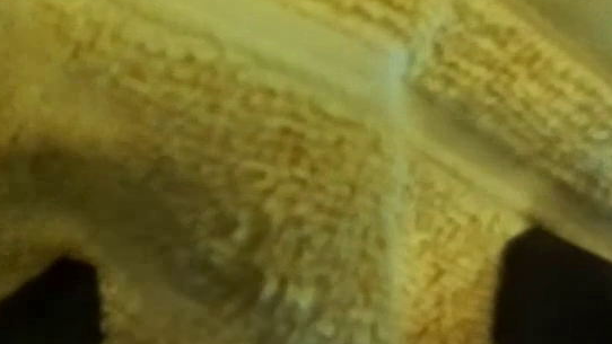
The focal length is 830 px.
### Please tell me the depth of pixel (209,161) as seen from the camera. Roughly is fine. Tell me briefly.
The camera sees pixel (209,161) at a depth of 13 centimeters.

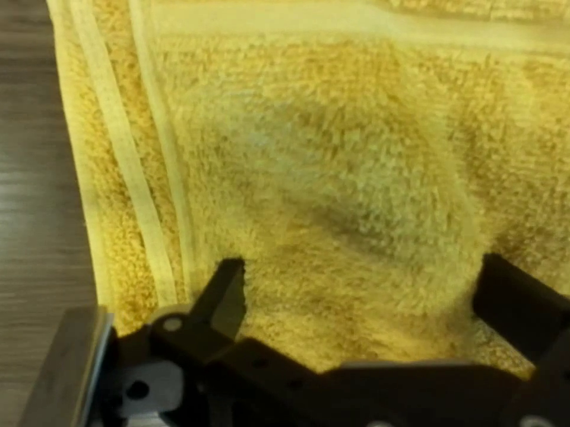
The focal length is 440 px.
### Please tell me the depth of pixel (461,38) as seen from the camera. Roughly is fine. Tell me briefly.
The camera sees pixel (461,38) at a depth of 13 centimeters.

